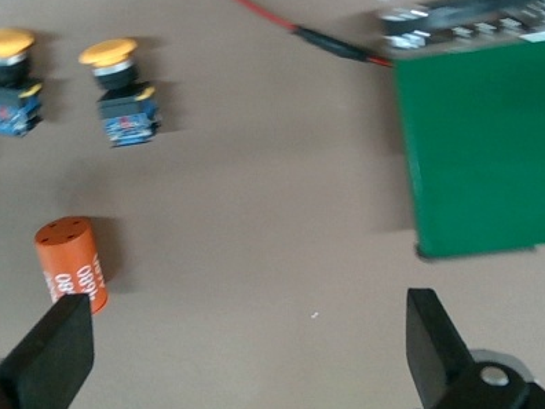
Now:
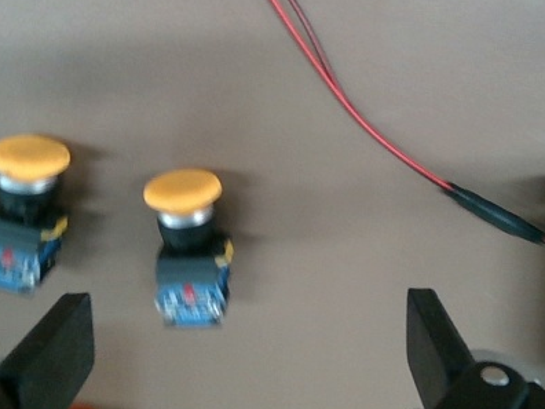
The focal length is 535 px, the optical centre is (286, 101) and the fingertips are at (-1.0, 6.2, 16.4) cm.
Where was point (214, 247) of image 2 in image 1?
[137, 88]
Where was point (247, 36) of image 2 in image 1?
out of view
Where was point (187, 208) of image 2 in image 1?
[110, 61]
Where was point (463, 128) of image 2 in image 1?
out of view
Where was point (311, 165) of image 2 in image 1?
[197, 25]
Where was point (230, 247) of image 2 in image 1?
[151, 89]
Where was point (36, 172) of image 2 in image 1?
[7, 50]
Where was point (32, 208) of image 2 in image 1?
[10, 76]
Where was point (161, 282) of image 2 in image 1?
[105, 117]
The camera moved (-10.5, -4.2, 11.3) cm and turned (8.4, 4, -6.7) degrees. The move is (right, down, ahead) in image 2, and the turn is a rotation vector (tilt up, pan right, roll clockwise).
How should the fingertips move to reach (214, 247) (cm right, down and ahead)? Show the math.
Same point in image 1: (137, 88)
Lens distortion: small
With the camera's turn undone = (137, 88) rotated by (-8.4, -4, 6.7) degrees = (93, 147)
Disparity in x = 93 - 214 = -121 px
Pixels from centre = 93 - 286 = -193 px
Depth = (focal length · move right - pixels from centre · move ahead) / disparity = (535 · (-10.5) - (-193) · 11.3) / (-121) = (-5617.5 - (-2180.9)) / (-121) = -3436.6 / (-121) = 28.4 cm
Right of the camera = (x - centre x) · depth / focal length = (214 - 286) · 28.4 / 535 = -3.8 cm
Down from the camera = (y - centre y) · depth / focal length = (247 - 101) · 28.4 / 535 = 7.8 cm
Offset = (right, down, depth) - fingertips = (-3.8, 7.8, 28.4) - (-1.0, 6.2, 16.4) = (-2.8, 1.6, 12.0) cm
Would closing now pinch that exact spot? no
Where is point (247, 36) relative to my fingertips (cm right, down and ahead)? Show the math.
Same point in image 1: out of view, so can't triangulate
Depth by eye ≈ 27.4 cm
Right of the camera = (x - centre x) · depth / focal length = (247 - 286) · 27.4 / 535 = -2.0 cm
Down from the camera = (y - centre y) · depth / focal length = (36 - 101) · 27.4 / 535 = -3.3 cm
Offset = (right, down, depth) - fingertips = (-2.0, -3.3, 27.4) - (-1.0, 6.2, 16.4) = (-1.0, -9.5, 11.0) cm
Would closing now pinch that exact spot? no
